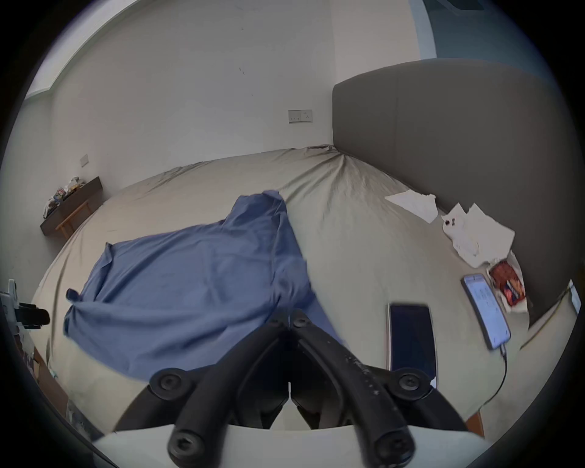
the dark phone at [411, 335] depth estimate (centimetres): 17.0
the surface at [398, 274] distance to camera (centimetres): 25.9
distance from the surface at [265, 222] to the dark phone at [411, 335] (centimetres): 34.9
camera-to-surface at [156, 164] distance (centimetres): 106.4
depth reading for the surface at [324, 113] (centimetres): 108.1
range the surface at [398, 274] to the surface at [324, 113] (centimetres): 127.9
